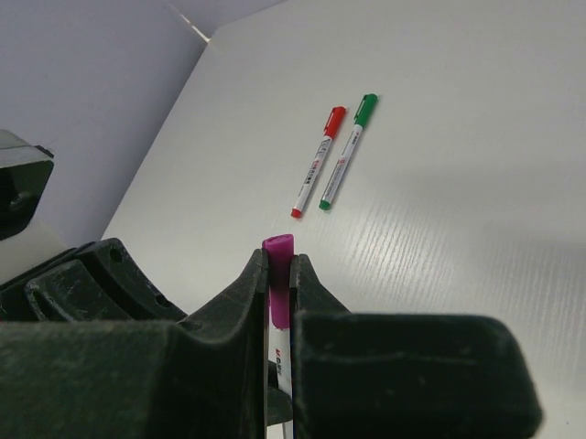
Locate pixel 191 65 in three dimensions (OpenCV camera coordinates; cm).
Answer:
(-24.3, -34.0, 80.4)

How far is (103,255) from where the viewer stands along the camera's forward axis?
0.170 meters

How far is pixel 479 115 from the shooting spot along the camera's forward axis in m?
0.313

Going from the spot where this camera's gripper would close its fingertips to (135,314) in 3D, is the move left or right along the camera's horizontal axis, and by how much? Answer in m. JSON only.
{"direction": "left", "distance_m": 0.074}

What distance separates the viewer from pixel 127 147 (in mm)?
723

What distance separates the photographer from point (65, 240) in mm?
661

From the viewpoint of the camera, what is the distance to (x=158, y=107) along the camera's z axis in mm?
760

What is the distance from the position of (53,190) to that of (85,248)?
0.573 meters

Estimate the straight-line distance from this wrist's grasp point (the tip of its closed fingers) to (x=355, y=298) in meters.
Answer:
0.174

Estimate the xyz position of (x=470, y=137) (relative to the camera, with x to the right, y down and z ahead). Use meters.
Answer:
(0.147, -0.068, 0.308)

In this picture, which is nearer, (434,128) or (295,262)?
(295,262)

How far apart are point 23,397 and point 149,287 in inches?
6.47

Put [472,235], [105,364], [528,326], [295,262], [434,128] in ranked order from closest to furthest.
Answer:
[105,364] → [295,262] → [528,326] → [472,235] → [434,128]

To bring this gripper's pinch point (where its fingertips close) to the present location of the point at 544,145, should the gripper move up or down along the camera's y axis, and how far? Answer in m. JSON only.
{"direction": "up", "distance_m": 0.071}

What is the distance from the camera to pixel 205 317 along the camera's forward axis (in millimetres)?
81

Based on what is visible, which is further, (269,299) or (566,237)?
(566,237)

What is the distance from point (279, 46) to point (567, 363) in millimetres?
546

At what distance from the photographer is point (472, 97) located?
0.325 metres

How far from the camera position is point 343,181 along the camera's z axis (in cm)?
37.2

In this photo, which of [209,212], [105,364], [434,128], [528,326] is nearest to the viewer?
[105,364]

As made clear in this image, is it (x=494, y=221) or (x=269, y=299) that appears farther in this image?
(x=494, y=221)

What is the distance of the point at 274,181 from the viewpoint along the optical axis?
1.433ft

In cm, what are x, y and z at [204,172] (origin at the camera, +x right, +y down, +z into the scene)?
(-14.4, -6.7, 54.3)

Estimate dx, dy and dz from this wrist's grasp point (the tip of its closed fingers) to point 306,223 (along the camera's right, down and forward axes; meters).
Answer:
(0.010, -0.010, 0.228)

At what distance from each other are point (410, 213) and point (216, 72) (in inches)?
20.31

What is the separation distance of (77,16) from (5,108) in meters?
0.208

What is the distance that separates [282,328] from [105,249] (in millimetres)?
95
